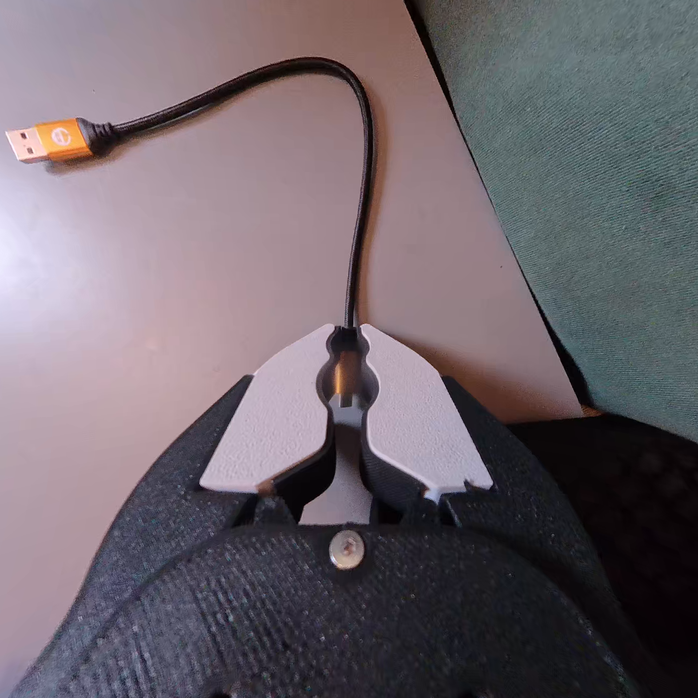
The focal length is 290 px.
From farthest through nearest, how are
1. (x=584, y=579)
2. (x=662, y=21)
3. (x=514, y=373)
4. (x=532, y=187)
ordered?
(x=514, y=373)
(x=532, y=187)
(x=662, y=21)
(x=584, y=579)

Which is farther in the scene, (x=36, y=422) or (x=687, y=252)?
(x=36, y=422)

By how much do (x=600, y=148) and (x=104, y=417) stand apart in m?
0.23

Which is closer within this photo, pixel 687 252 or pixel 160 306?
pixel 687 252

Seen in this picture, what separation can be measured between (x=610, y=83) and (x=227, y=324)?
0.562 ft

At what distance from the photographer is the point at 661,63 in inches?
3.39

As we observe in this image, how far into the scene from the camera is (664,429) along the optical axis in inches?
5.41

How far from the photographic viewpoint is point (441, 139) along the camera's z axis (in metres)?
0.15

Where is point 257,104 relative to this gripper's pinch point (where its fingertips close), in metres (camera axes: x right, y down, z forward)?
(-0.045, -0.112, 0.000)

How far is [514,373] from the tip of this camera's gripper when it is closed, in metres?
0.09

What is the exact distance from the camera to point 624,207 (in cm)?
10.4

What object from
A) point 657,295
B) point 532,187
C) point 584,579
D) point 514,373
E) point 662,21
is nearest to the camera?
point 584,579

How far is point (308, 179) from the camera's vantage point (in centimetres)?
14.6

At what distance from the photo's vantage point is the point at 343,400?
5.69 inches

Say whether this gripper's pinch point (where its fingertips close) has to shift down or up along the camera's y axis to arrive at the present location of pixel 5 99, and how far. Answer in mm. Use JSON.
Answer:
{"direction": "up", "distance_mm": 108}

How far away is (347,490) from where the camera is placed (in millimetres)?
147

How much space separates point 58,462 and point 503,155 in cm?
25.5

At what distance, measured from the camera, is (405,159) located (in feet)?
0.49

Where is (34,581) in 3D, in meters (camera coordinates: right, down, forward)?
(-0.149, 0.111, 0.139)

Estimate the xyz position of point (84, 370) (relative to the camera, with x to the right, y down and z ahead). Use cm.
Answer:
(-12.7, 1.0, 14.0)

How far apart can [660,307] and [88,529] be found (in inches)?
10.28

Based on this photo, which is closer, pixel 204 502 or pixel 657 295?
pixel 204 502

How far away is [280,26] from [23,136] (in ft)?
0.42

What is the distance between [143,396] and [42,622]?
0.383 feet

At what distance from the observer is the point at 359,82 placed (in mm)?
141

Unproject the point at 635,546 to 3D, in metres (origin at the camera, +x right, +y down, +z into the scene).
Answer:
(0.131, 0.090, 0.134)

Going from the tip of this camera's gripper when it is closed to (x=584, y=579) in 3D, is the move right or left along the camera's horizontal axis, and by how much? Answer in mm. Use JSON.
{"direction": "right", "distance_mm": 41}
